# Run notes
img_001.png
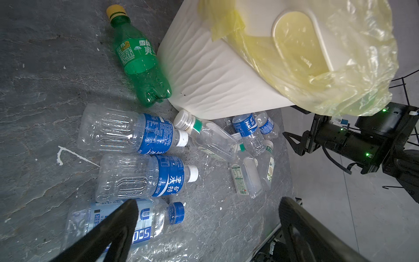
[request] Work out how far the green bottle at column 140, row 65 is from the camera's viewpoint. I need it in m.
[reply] around 0.240 meters
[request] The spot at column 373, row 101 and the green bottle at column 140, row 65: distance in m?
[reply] around 0.298 meters
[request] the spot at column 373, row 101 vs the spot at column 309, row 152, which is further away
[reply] the spot at column 309, row 152
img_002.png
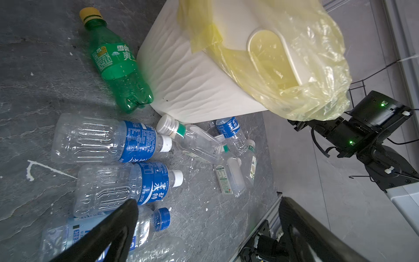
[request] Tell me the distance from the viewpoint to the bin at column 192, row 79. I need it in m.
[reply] around 0.206 meters
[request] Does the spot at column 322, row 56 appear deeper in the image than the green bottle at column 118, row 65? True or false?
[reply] false
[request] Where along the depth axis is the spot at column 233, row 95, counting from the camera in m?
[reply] around 0.197 meters
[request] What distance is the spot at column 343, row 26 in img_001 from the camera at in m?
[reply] around 0.098 meters
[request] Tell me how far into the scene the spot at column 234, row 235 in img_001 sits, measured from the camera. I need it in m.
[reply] around 0.396 meters
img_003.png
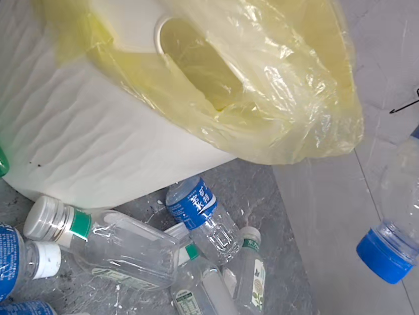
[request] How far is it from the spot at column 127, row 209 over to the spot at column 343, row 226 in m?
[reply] around 0.535 meters
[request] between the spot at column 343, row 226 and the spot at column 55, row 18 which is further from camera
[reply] the spot at column 343, row 226
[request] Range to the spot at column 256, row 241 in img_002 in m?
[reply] around 0.498 meters
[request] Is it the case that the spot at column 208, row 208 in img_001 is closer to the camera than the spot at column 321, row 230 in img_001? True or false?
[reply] false
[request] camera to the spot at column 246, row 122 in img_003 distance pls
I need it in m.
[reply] around 0.182 meters
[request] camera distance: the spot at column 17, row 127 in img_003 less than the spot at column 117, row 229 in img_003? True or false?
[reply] true
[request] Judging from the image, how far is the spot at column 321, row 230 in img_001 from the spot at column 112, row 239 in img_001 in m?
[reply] around 0.099 meters
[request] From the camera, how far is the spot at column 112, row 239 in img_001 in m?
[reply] around 0.073 meters
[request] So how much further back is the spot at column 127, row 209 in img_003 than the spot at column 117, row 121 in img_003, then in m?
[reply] around 0.208 meters
